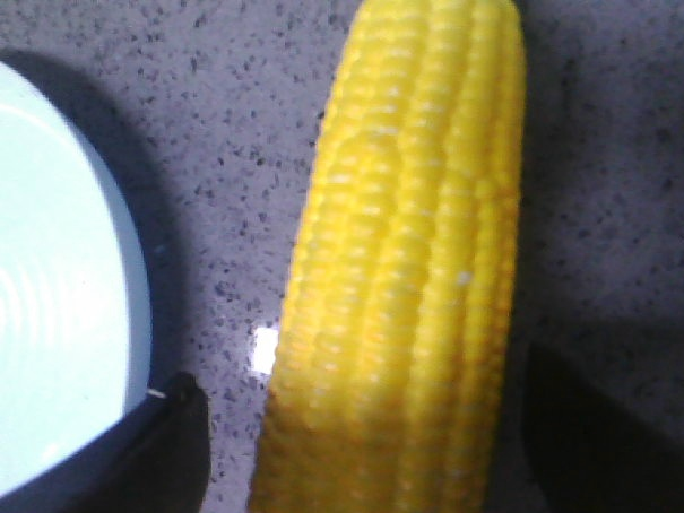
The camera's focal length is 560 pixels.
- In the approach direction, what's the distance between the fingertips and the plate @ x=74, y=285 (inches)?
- About 2.5 inches along the axis.
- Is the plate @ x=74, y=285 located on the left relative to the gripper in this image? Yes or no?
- yes
